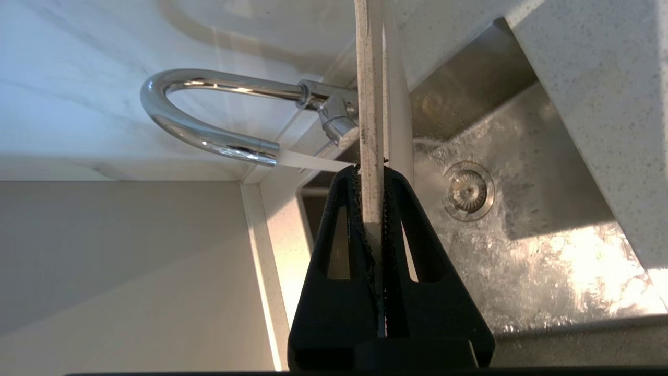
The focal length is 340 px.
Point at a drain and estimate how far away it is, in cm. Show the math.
Pixel: (467, 201)
Edge pixels: (465, 221), (471, 162)
Apparent size = sqrt((471 - 465)^2 + (221 - 162)^2) = 59 px
Actual size: about 11.3 cm
Depth = focal length * actual size / apparent size = 340 * 11.3 / 59 = 65.1 cm
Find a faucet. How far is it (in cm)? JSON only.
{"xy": [319, 97], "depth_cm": 50.4}
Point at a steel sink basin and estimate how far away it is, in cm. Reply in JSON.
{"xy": [536, 246], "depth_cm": 54.5}
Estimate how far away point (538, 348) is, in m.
0.536
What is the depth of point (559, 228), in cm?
51.9
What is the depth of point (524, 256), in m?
0.560
